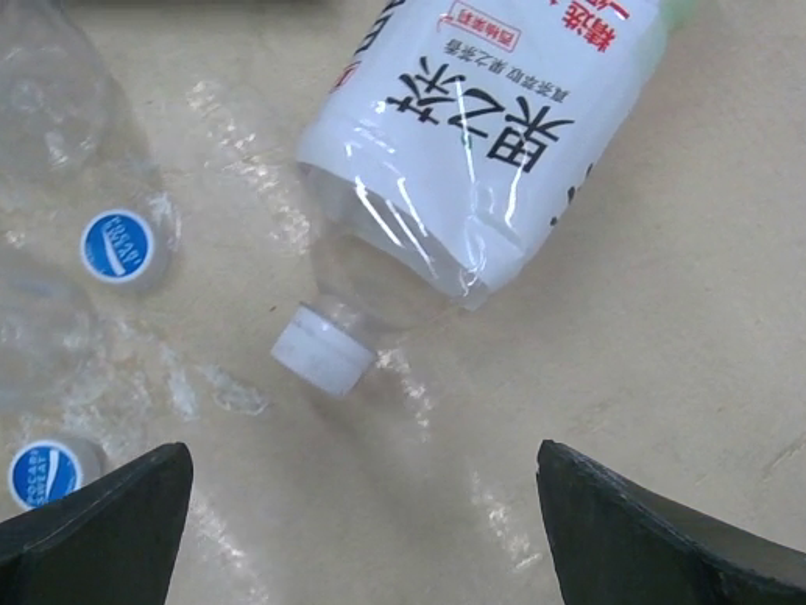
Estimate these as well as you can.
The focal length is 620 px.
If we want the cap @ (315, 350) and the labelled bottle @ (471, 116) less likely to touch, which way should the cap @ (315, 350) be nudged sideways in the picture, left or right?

left

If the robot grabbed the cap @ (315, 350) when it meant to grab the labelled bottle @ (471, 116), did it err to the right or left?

left

